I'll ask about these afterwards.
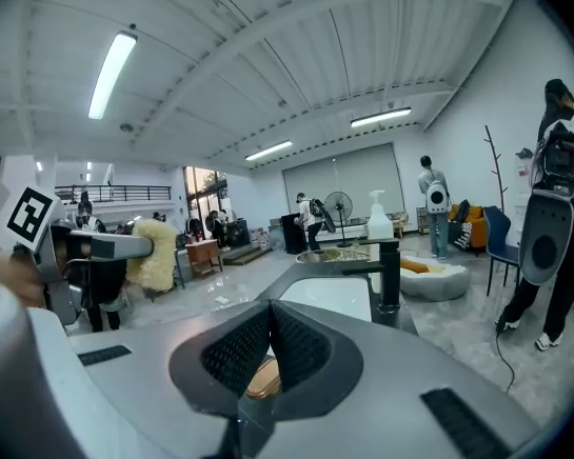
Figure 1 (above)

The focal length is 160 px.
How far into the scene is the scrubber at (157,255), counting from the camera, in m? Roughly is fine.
That's 0.2 meters.

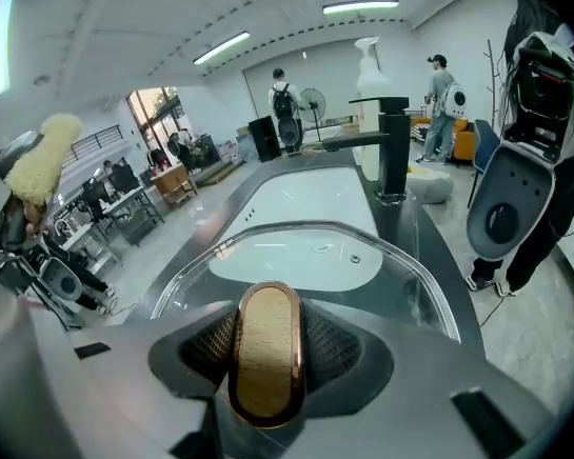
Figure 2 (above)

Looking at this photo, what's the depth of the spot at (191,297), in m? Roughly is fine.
Its depth is about 0.2 meters.

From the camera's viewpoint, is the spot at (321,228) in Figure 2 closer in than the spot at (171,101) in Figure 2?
yes

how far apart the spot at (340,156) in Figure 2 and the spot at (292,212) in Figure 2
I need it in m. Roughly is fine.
Just about 0.4 meters.

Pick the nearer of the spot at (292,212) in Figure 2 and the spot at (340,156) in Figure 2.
It looks like the spot at (292,212) in Figure 2 is nearer.

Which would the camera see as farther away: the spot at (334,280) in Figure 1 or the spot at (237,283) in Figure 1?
The spot at (237,283) in Figure 1 lies farther out.

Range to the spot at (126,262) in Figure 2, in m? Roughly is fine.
I'd estimate 1.8 meters.

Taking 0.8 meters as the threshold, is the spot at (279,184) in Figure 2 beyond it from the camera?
no

